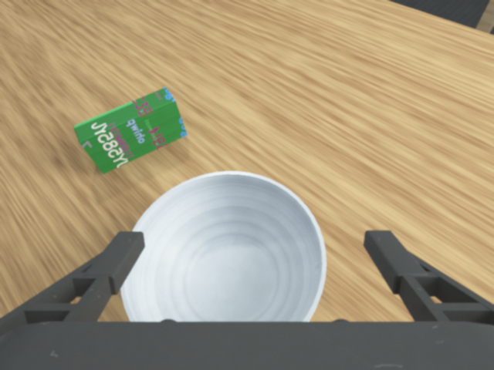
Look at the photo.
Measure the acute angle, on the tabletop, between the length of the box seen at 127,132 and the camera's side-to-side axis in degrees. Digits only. 30
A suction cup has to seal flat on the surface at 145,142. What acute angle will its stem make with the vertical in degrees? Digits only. 90
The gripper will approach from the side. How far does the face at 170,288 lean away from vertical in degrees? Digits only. 51
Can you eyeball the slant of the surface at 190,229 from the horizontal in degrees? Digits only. 41
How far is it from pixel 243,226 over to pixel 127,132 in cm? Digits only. 11.1
